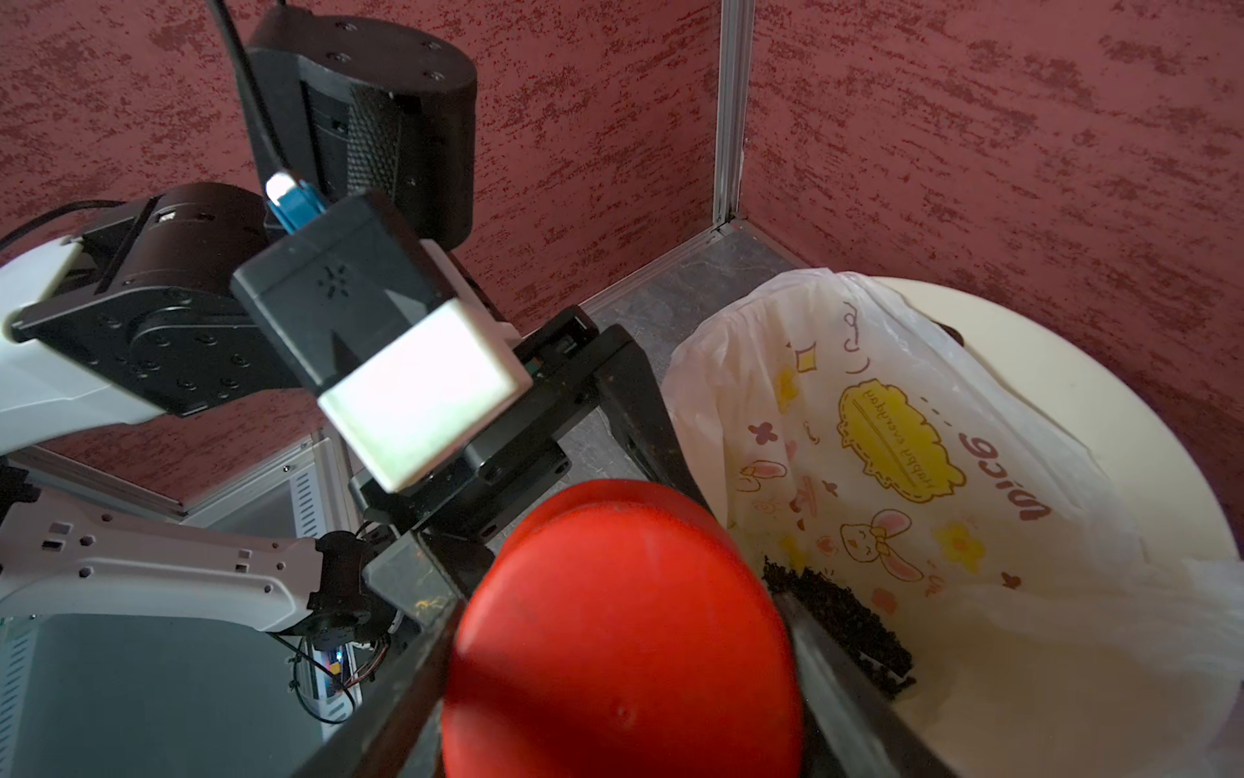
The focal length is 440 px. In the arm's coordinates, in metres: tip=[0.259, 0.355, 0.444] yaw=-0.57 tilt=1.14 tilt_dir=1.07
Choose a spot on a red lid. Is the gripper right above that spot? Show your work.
Red lid: pixel (625, 640)
Spot straight below the gripper: (617, 630)
Error right in the image: about 0.005 m
Error up in the image: about -0.005 m
Image right, in the arm's axes = (cos(yaw), sin(yaw)) = (cos(-0.57), sin(-0.57)) = (0.842, -0.540)
Image up, in the arm's axes = (-sin(yaw), cos(yaw)) = (0.540, 0.842)
Move = error right * image right + error up * image up = 0.005 * (0.842, -0.540) + (-0.005) * (0.540, 0.842) = (0.002, -0.007) m
New position = tip + move = (0.259, 0.355) + (0.002, -0.007) = (0.261, 0.348) m
Length of the move = sqrt(0.002^2 + (-0.007)^2) = 0.007 m
Lined up (within 0.02 m)? 0.007 < 0.02, so yes
